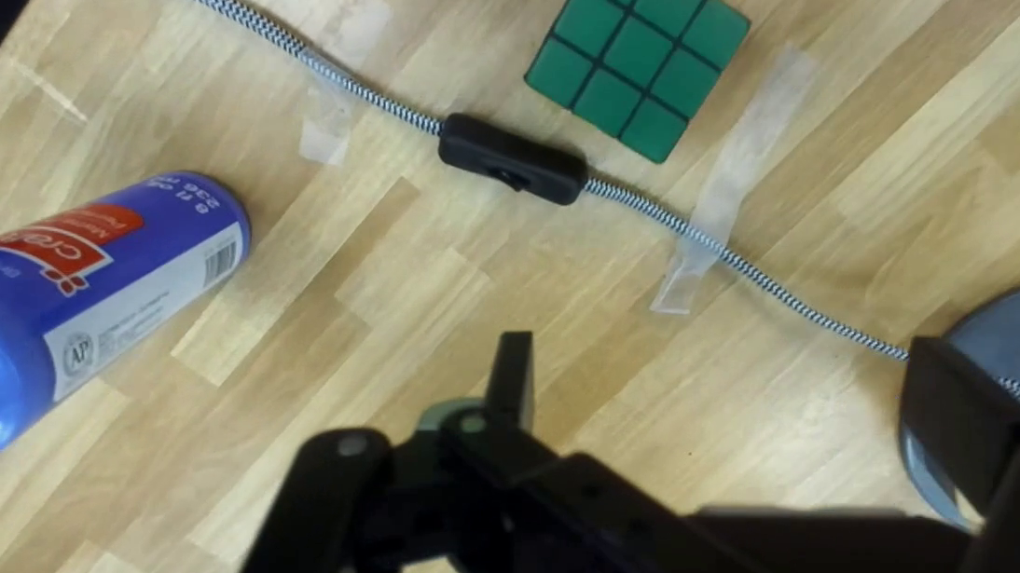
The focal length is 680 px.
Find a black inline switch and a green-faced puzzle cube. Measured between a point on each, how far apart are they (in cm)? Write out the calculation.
Black inline switch: at (541, 170), depth: about 26.8 cm
Green-faced puzzle cube: at (644, 40), depth: about 21.9 cm
Offset across the image: about 5.1 cm
Depth offset = 26.8 - 21.9 = 4.9 cm
Straight-line distance = sqrt(offset across the image^2 + depth offset^2) = sqrt(5.1^2 + 4.9^2) = 7.1 cm
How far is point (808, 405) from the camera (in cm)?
33.3
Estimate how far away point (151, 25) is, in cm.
26.4
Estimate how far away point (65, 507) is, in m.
0.34
